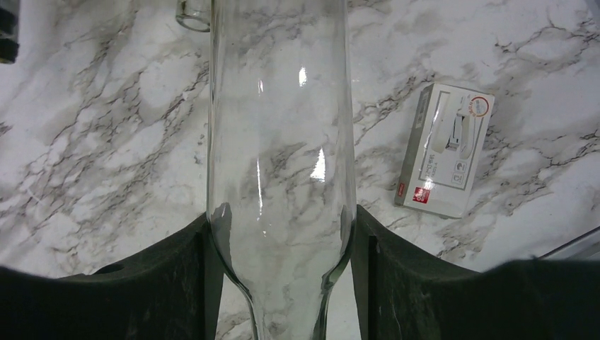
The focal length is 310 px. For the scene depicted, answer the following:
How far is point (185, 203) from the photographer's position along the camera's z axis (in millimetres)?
311

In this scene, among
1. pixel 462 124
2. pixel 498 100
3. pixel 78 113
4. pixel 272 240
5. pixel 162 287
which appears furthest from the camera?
pixel 78 113

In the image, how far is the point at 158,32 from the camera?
0.305m

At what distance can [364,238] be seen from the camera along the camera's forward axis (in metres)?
0.104

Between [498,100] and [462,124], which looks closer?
[462,124]

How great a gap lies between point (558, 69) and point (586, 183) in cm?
11.2

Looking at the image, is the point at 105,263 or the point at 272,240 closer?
the point at 272,240

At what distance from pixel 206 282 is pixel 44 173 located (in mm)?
320

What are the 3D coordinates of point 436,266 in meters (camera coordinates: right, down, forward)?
(0.033, 0.023, 0.074)

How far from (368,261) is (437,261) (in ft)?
0.074

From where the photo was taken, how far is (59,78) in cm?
31.2

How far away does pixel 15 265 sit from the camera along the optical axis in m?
0.322

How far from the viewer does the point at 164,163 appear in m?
0.310

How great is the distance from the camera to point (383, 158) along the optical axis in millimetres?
299

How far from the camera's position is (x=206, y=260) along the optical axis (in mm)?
104

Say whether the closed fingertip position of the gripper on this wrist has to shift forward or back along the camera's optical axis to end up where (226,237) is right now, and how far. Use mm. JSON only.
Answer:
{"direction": "back", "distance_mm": 25}

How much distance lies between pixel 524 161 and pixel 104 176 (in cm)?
41.9

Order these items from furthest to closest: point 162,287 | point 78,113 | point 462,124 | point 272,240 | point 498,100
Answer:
point 78,113 > point 498,100 > point 462,124 > point 272,240 > point 162,287

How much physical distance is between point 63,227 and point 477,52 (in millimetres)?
453

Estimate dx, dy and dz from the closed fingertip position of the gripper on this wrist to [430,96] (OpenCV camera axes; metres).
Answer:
(0.117, -0.084, 0.115)

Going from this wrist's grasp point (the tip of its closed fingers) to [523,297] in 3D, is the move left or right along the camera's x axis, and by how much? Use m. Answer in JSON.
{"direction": "right", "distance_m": 0.031}

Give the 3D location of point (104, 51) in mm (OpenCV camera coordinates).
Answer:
(-201, -122, 309)

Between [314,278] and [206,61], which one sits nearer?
[314,278]

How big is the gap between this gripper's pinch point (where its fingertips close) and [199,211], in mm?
190

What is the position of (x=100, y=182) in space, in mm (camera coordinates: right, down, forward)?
(-208, 11, 314)

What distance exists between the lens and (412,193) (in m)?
0.266

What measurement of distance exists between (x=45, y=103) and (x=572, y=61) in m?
0.522
